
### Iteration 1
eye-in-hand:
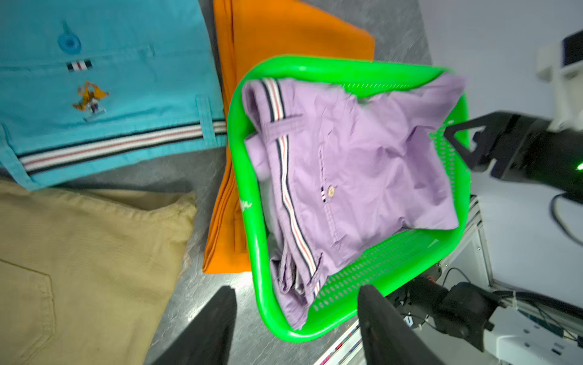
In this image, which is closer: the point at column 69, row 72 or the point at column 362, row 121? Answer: the point at column 69, row 72
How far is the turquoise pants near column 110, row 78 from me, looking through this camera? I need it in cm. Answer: about 20.6 cm
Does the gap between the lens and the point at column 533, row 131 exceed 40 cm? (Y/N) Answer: N
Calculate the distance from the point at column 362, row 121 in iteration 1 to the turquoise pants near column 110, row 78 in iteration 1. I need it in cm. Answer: about 29.1 cm
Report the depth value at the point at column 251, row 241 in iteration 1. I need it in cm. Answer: about 18.3 cm

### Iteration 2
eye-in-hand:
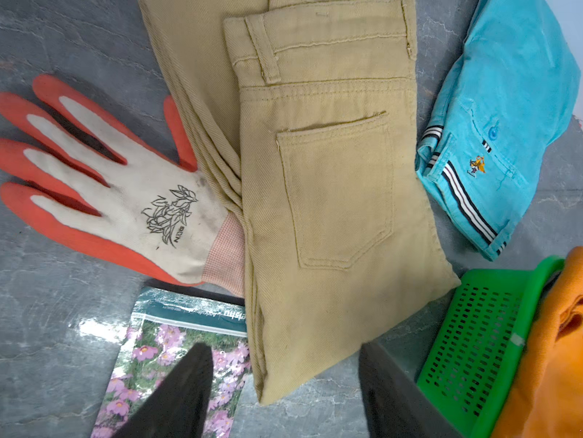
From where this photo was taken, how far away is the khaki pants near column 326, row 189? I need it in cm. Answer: about 22.3 cm
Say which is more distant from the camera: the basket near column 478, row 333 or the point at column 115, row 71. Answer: the basket near column 478, row 333
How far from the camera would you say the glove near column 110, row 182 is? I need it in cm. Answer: about 16.6 cm
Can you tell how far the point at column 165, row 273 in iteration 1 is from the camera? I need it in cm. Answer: about 23.5 cm

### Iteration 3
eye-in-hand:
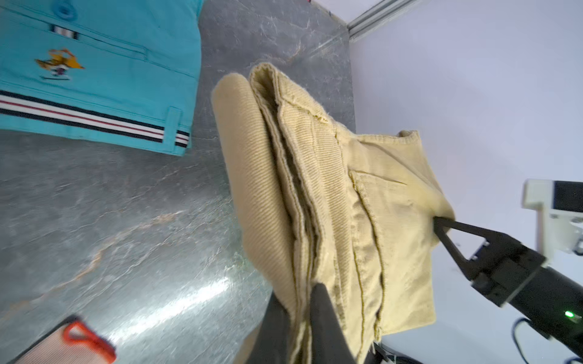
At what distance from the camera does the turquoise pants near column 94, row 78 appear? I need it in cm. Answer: about 21.6 cm
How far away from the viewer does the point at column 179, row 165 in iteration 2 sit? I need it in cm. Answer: about 19.7 cm

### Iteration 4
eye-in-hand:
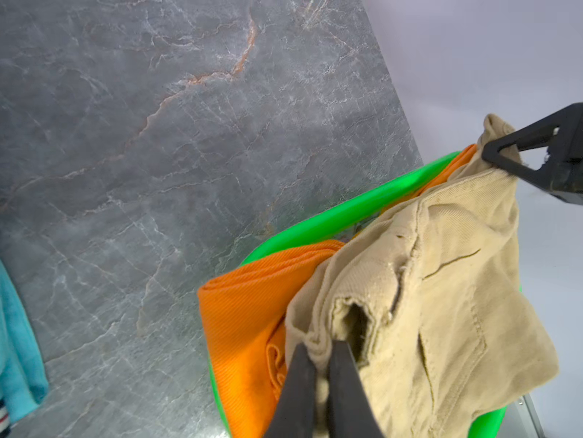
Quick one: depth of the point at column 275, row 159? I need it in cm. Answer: about 26.6 cm
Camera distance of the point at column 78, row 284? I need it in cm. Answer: about 18.4 cm
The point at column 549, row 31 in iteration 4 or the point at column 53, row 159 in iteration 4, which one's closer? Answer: the point at column 53, row 159 in iteration 4
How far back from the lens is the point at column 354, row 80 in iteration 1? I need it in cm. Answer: about 23.7 cm
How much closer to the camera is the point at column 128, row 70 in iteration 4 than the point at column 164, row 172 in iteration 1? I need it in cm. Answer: 4.0 cm
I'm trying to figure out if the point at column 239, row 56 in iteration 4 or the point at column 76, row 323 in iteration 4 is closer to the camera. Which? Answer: the point at column 76, row 323 in iteration 4
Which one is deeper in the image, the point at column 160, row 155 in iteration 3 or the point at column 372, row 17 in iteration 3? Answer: the point at column 372, row 17 in iteration 3
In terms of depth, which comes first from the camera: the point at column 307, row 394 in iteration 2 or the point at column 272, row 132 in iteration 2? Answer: the point at column 272, row 132 in iteration 2
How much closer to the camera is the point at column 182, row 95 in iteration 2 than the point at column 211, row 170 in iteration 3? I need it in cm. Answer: 14.8 cm
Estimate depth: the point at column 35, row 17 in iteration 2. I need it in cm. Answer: about 15.3 cm
